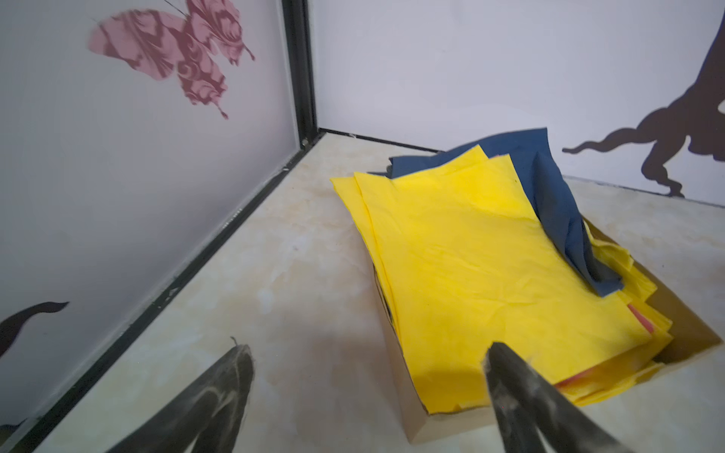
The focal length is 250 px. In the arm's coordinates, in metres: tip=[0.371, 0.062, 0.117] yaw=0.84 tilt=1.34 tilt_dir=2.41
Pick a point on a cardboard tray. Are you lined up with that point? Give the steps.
Cardboard tray: pixel (429, 423)
Going straight down, the gripper lands at: (357, 438)
Offset right in the image ~ 0.037 m
Offset up in the image ~ -0.003 m
Image right, in the arm's axes = (cos(yaw), sin(yaw)) = (cos(0.84), sin(0.84)) = (0.667, 0.745)
Image up, in the arm's axes = (-sin(yaw), cos(yaw)) = (-0.745, 0.667)
Move = offset right * image right + offset up * image up = 0.037 * (0.667, 0.745) + (-0.003) * (-0.745, 0.667) = (0.027, 0.026) m
Target = tip + move = (0.371, 0.062) + (0.027, 0.026) = (0.398, 0.088) m
Distance to move = sqrt(0.027**2 + 0.026**2) = 0.037 m
Lined up (within 0.02 m)? 0.037 >= 0.02, so no
